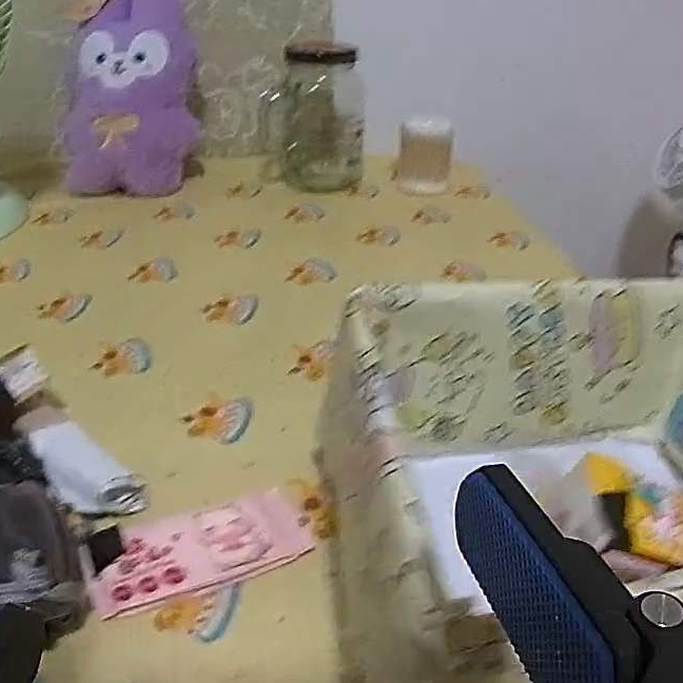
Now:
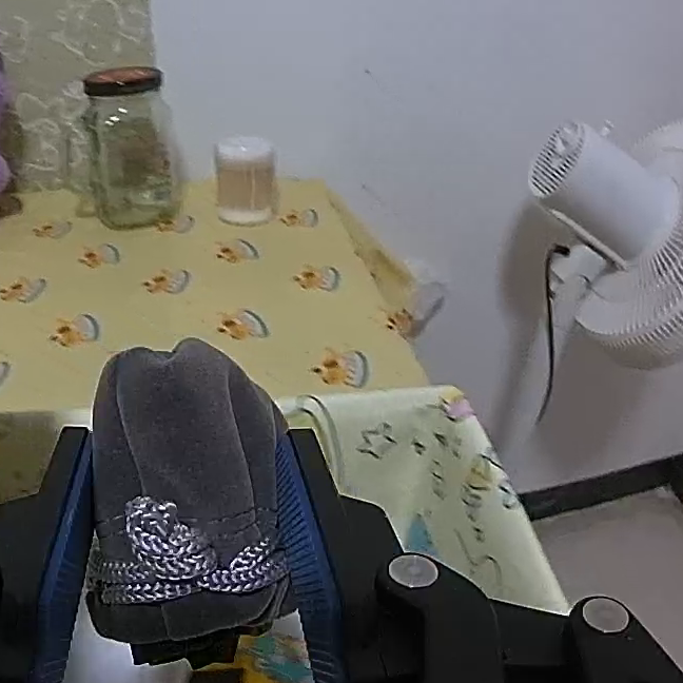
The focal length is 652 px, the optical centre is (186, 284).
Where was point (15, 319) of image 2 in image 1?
[242, 262]
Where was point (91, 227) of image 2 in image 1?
[279, 189]
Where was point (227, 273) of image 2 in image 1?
[427, 232]
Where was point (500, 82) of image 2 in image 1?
[626, 85]
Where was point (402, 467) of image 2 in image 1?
[674, 351]
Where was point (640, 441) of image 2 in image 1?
out of view
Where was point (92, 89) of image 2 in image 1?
[293, 57]
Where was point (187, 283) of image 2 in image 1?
[398, 237]
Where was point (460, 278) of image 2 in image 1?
[582, 266]
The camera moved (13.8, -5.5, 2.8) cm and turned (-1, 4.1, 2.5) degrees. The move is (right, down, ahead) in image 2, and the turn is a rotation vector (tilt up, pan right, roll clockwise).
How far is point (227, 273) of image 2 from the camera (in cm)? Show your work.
Same point in image 1: (427, 232)
Lens distortion: too large to triangulate
Depth by eye ≈ 53.0 cm
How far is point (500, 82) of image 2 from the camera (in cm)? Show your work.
Same point in image 1: (626, 85)
Lens distortion: too large to triangulate
Depth by eye ≈ 67.9 cm
